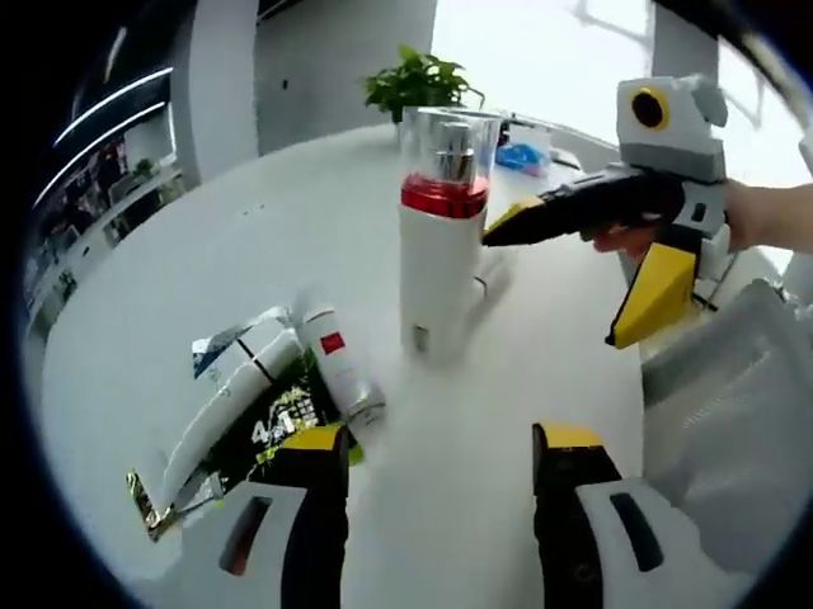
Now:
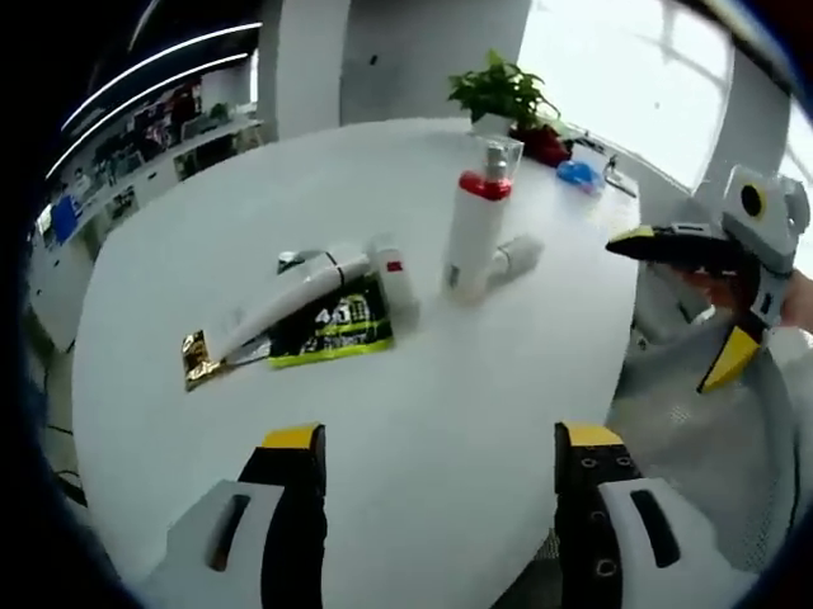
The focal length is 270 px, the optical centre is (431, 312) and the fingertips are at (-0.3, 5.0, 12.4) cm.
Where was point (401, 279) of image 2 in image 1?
[345, 361]
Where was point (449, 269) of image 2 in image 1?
[412, 331]
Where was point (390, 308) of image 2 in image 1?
[342, 408]
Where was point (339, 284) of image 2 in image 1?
[267, 382]
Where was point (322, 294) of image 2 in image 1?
[250, 402]
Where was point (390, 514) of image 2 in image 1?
out of view
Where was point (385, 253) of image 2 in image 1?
[317, 320]
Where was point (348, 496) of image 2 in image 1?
out of view
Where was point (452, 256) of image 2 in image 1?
[412, 311]
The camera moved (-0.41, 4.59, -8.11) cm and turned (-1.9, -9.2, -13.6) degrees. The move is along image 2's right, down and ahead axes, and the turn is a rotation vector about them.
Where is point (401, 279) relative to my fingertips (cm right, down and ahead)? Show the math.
In image 1: (345, 361)
Lens distortion: small
Without the rotation = (345, 361) rotated by (1.9, 9.2, 13.6) degrees = (383, 335)
Disparity in y = 335 - 279 = 56 px
Pixels from centre = 335 - 312 = 23 px
Depth = (focal length * move down - pixels from centre * move ahead) / disparity = (270 * 4.59 - 23 * (-8.11)) / 56 = (1239.3 - (-186.53)) / 56 = 1425.83 / 56 = 25.5 cm
Right of the camera = (x - centre x) * depth / focal length = (401 - 431) * 25.5 / 270 = -2.8 cm
Down from the camera = (y - centre y) * depth / focal length = (279 - 312) * 25.5 / 270 = -3.1 cm
From the fingertips = (right, down, depth) - fingertips = (-2.8, -3.1, 25.5) - (-0.3, 5.0, 12.4) = (-2.5, -8.1, 13.1) cm
Between the fingers? no
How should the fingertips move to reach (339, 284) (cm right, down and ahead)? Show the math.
In image 1: (267, 382)
Lens distortion: too large to triangulate
Estimated depth ~ 25.4 cm
Right of the camera ~ -9.0 cm
Down from the camera ~ -2.7 cm
From the fingertips = (right, down, depth) - fingertips = (-9.0, -2.7, 25.4) - (-0.3, 5.0, 12.4) = (-8.7, -7.7, 13.0) cm
Between the fingers? no
